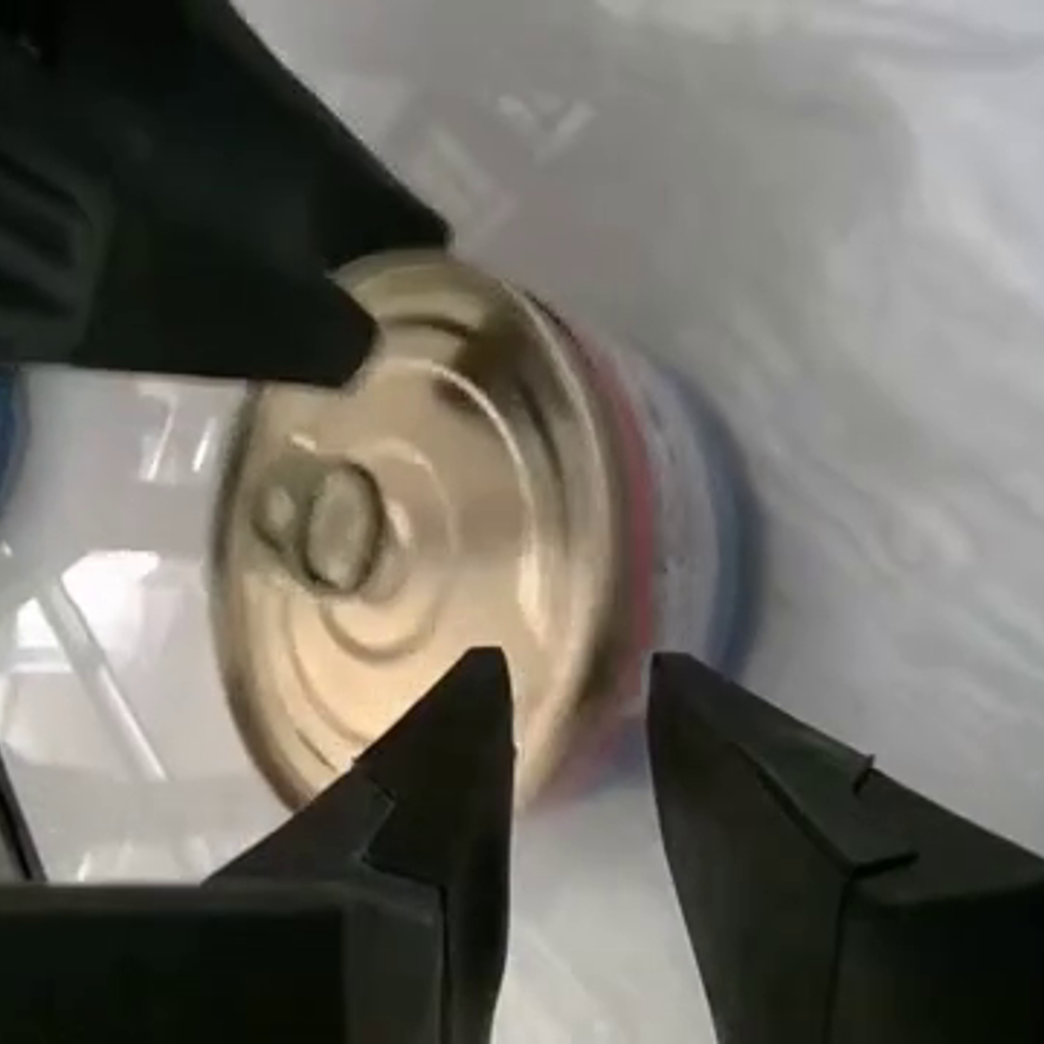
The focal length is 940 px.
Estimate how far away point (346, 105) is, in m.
0.224
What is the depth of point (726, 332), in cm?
15.0
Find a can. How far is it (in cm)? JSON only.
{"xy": [474, 503], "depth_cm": 12.8}
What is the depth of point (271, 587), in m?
0.154
